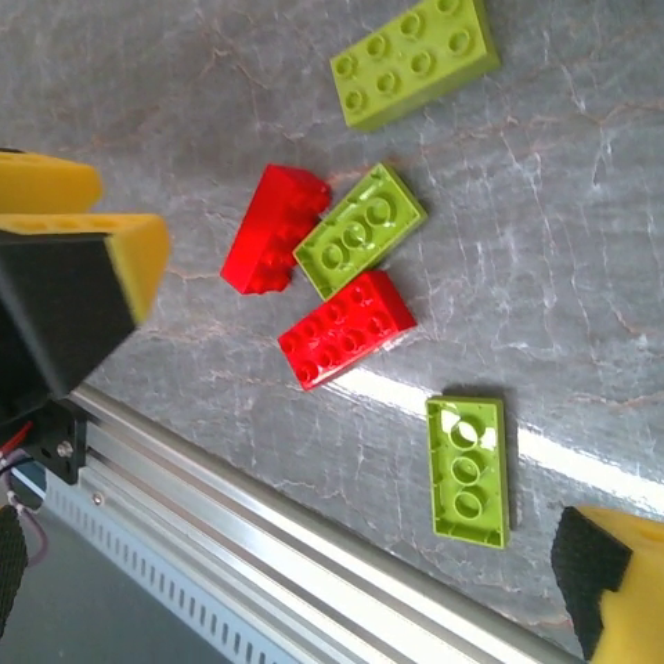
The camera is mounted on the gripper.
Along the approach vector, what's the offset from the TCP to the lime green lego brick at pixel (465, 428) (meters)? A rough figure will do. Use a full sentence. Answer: To be level with the lime green lego brick at pixel (465, 428), the gripper must still advance 0.12m.
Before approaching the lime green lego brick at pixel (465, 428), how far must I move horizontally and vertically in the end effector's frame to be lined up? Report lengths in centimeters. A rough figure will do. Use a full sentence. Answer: The alignment correction needed for the lime green lego brick at pixel (465, 428) in the tool frame is 8cm to the right and 7cm down.
